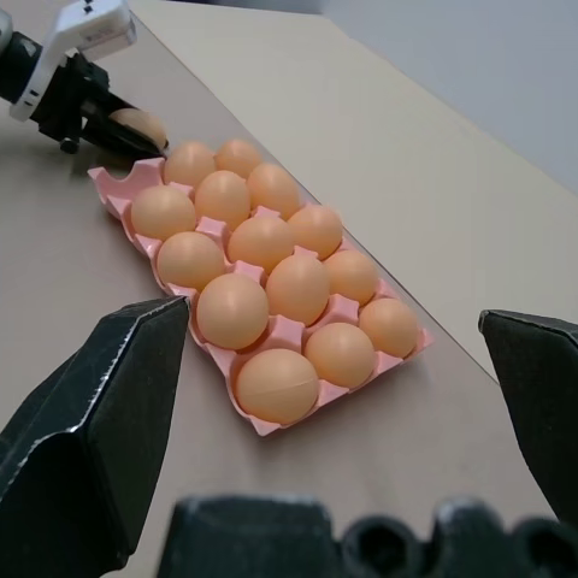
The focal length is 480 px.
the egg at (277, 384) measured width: 42 millimetres
